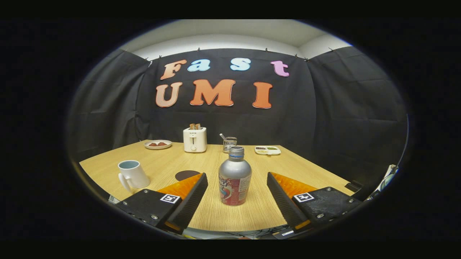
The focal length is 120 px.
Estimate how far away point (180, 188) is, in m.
0.096
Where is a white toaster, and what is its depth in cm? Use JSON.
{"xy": [195, 139], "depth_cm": 61.6}
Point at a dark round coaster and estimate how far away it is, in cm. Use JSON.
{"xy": [186, 175], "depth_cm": 37.7}
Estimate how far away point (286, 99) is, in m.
0.854
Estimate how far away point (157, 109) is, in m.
0.916
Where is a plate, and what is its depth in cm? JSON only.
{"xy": [158, 144], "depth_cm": 68.8}
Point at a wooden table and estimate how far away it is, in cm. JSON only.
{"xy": [259, 212], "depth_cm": 19.4}
